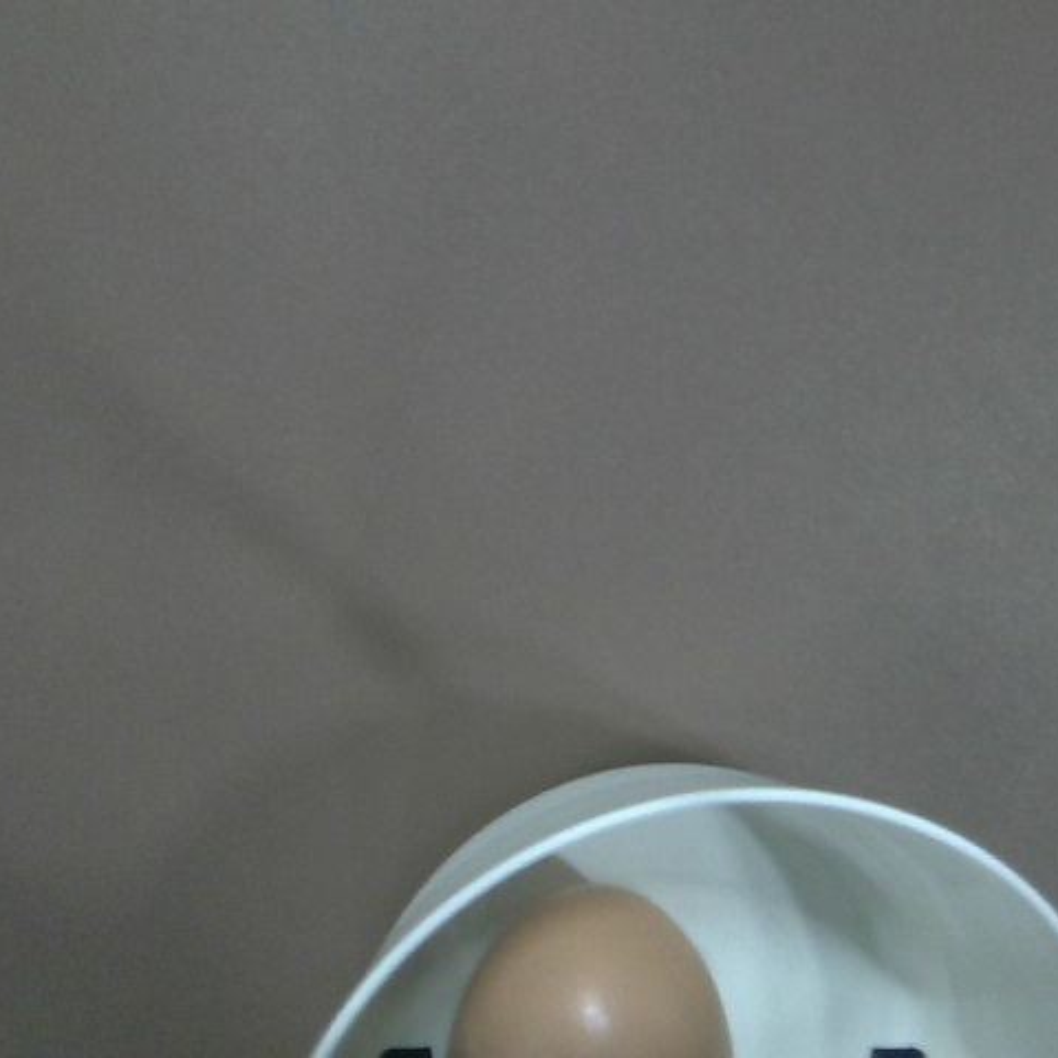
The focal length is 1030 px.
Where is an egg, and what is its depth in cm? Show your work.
Position in the image: (594, 975)
Edges: (477, 972), (706, 972)
Apparent size = 706 - 477 = 229 px
Real size ≈ 3.3 cm
Distance = focal length * real size / apparent size = 1030 * 3.3 / 229 = 14.8 cm
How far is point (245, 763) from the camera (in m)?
0.161
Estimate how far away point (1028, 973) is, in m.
0.146
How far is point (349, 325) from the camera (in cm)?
15.8
